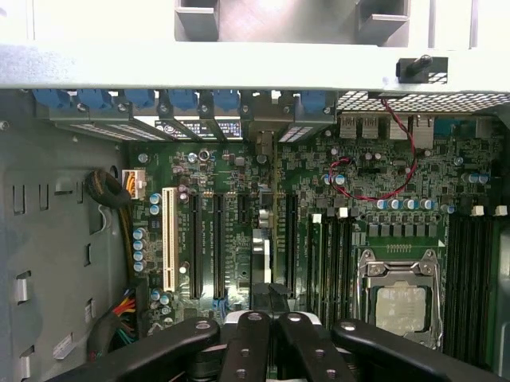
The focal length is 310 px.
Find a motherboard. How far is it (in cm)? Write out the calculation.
Location: (231, 218)
Endpoints: (134, 230), (493, 233)
Span in the image = sqrt((493 - 134)**2 + (233 - 230)**2) = 359 px
True span ~ 30.9 cm
Distance from the camera = focal length * true span / span in the image = 310 * 30.9 / 359 = 26.7 cm
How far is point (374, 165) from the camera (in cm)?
26.7
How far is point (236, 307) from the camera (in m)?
0.272
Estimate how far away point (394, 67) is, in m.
0.116
